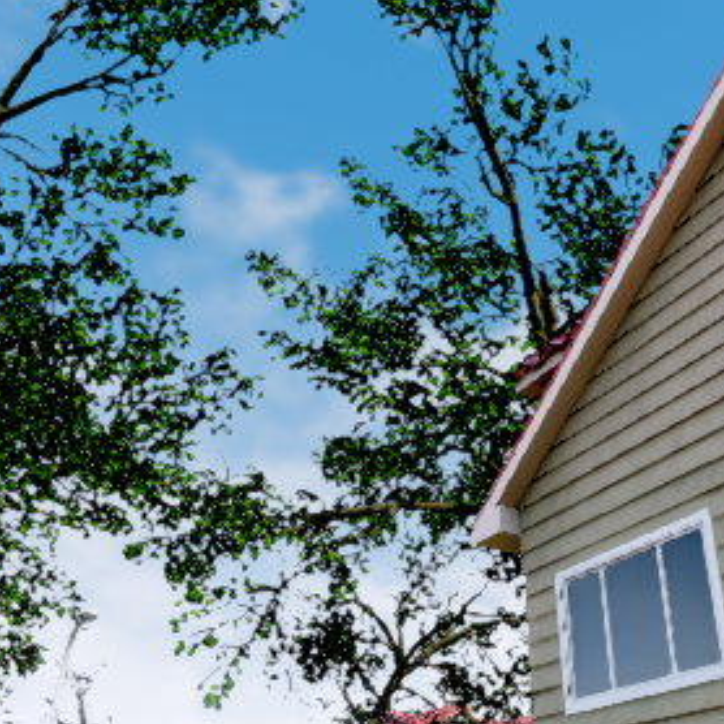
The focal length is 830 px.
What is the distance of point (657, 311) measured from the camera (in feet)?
25.9

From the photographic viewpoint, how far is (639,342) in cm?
800

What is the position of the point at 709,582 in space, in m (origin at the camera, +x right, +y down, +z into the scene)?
(2.87, 1.82, 6.34)

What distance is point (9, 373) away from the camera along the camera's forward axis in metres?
16.1

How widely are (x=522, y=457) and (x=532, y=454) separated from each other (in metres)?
0.12

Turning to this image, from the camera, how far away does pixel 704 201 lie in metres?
7.79

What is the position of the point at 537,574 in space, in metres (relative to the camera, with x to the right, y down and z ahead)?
(1.86, 2.25, 8.32)

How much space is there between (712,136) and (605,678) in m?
5.13

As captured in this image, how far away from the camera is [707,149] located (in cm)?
781

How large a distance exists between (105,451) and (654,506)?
39.1ft

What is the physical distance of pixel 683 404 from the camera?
7.20m

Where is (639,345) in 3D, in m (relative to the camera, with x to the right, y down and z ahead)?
(2.75, -0.13, 7.98)

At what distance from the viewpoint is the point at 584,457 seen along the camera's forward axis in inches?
323

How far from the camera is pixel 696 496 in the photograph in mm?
6730

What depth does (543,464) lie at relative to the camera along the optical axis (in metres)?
8.79
